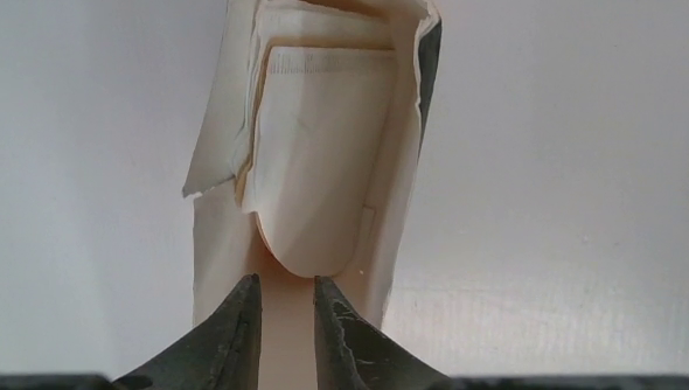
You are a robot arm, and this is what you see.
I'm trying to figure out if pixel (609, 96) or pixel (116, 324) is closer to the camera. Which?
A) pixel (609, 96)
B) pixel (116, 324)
A
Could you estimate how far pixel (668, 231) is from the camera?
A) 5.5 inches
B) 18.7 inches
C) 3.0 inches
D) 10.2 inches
D
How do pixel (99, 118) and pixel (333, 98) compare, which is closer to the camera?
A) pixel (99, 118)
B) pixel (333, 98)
B
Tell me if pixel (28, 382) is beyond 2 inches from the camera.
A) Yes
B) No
B
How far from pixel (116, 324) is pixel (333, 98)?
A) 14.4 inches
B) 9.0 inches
B
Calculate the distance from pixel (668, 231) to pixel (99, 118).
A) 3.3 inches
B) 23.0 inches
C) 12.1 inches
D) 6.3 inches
C
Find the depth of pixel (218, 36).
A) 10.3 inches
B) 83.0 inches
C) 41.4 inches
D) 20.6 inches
A
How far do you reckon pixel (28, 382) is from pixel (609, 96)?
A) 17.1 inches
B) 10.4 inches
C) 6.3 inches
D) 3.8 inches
B
